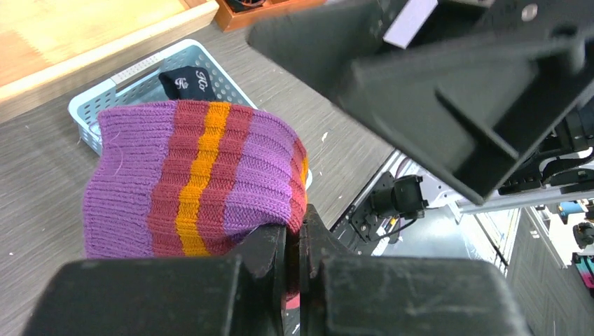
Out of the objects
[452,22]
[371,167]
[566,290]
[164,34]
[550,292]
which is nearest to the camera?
[452,22]

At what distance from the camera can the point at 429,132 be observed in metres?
0.102

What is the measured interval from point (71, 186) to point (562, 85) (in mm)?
483

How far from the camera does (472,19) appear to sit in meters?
0.161

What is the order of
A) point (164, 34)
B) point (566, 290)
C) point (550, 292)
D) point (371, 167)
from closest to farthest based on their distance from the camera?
1. point (164, 34)
2. point (371, 167)
3. point (550, 292)
4. point (566, 290)

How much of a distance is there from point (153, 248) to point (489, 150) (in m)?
0.135

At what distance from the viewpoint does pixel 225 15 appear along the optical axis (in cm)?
57.0

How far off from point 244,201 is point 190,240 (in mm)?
26

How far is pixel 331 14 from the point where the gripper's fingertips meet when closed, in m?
0.102

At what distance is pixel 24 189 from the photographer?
1.191 feet

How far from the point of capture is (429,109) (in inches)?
3.78

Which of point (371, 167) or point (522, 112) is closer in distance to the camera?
point (522, 112)

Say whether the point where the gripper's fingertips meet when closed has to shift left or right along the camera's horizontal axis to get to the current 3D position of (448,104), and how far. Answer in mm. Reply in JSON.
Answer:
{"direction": "right", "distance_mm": 52}

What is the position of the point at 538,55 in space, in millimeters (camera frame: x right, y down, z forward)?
(80, -38, 99)

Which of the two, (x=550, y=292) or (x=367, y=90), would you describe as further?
(x=550, y=292)

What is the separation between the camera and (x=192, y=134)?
126 millimetres

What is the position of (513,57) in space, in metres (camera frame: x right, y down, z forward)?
(0.070, -0.036, 0.097)

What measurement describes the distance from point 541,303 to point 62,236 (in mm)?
3897

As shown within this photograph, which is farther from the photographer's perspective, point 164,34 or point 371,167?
point 371,167

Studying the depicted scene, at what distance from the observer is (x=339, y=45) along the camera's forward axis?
16.9 centimetres

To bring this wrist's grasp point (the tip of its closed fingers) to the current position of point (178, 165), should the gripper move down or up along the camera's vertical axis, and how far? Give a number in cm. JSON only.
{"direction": "up", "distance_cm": 2.0}

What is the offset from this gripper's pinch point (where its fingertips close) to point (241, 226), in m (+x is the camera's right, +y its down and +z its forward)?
(-0.017, 0.002, -0.041)

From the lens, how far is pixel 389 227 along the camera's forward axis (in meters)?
0.719

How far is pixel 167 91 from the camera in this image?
0.401m

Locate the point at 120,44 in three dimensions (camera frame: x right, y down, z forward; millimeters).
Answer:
(-247, -176, 421)

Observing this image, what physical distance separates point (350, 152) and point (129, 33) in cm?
49.5

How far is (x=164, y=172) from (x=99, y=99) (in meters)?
0.327
